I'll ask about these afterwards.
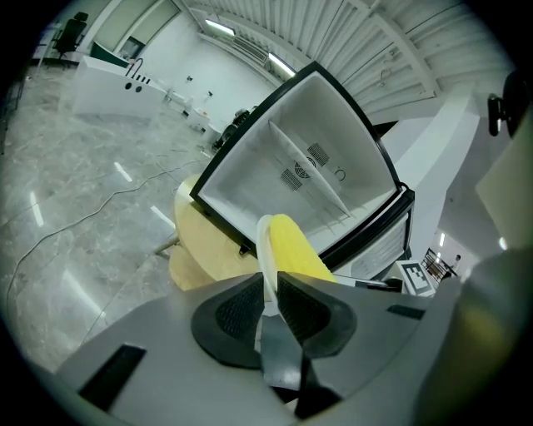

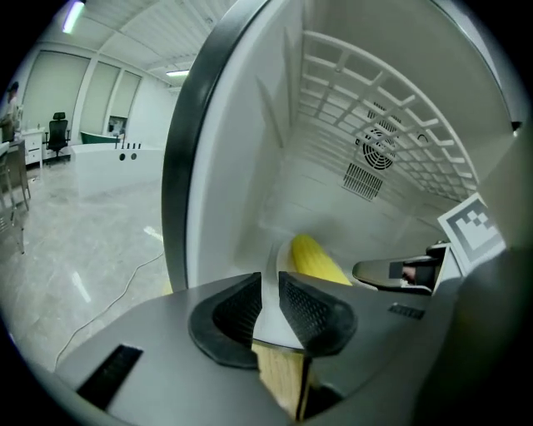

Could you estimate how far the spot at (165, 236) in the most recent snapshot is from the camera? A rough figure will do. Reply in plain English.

The spot at (165, 236) in the most recent snapshot lies at roughly 0.07 meters from the camera.

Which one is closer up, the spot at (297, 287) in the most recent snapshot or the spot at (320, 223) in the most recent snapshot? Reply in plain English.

Weighing the spot at (297, 287) in the most recent snapshot against the spot at (320, 223) in the most recent snapshot for camera distance, the nearer is the spot at (297, 287) in the most recent snapshot.

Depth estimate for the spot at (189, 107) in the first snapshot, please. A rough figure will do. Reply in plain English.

The camera is separated from the spot at (189, 107) in the first snapshot by 2.81 meters.

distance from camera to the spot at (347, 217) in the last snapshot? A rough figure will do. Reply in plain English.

The distance between the lens and the spot at (347, 217) in the last snapshot is 0.24 meters.

